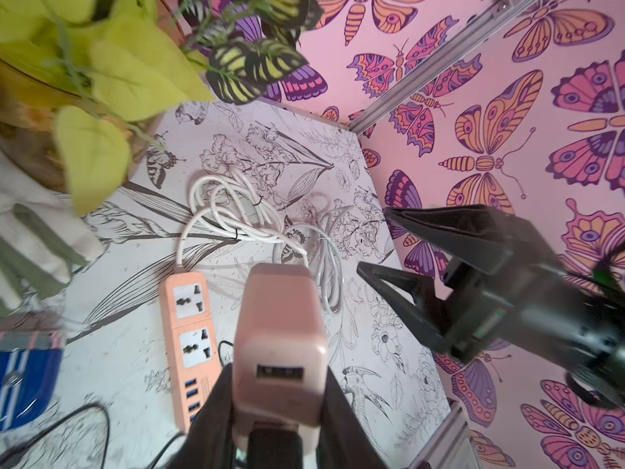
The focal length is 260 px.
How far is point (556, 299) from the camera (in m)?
0.176
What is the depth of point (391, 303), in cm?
22.8
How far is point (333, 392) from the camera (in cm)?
7.8
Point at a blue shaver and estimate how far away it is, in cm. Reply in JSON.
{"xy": [10, 377], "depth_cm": 20.6}
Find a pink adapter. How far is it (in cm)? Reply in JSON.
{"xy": [281, 346], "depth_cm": 7.5}
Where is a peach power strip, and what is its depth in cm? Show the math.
Position in the image: (191, 324)
Opposite edges: (167, 354), (217, 347)
Size in the image = √((217 − 167)² + (354 − 347)²) = 50 px
Real size ≈ 5.4 cm
Depth = focal length × real size / size in the image = 260 × 5.4 / 50 = 28.1 cm
